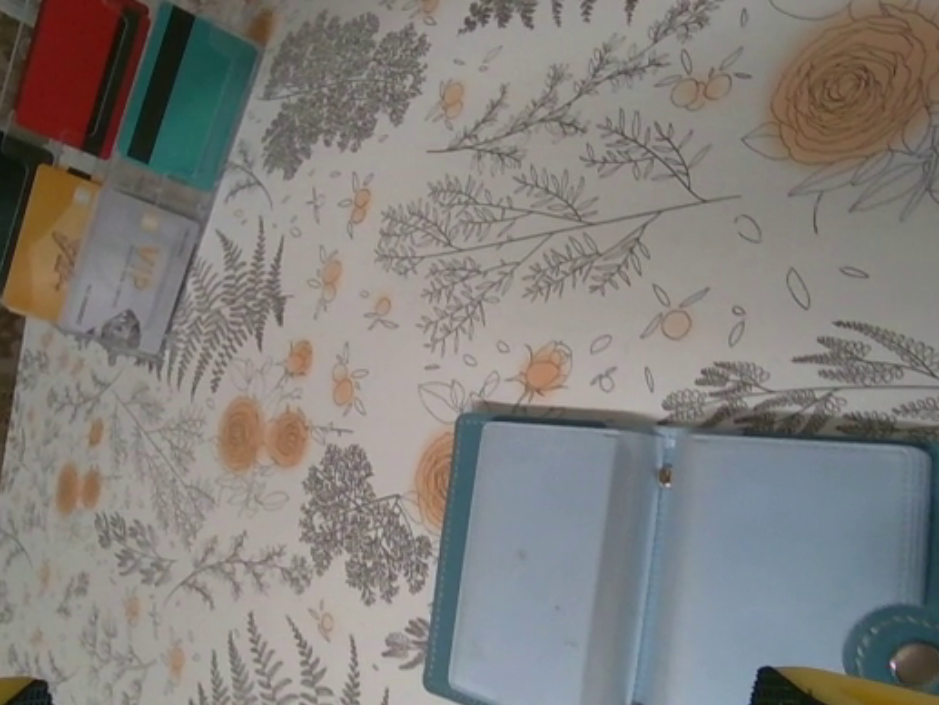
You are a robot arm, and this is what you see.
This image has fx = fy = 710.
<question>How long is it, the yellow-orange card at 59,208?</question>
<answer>86 mm</answer>
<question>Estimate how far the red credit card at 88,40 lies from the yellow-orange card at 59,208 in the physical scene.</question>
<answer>99 mm</answer>
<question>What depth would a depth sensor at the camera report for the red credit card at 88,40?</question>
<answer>407 mm</answer>
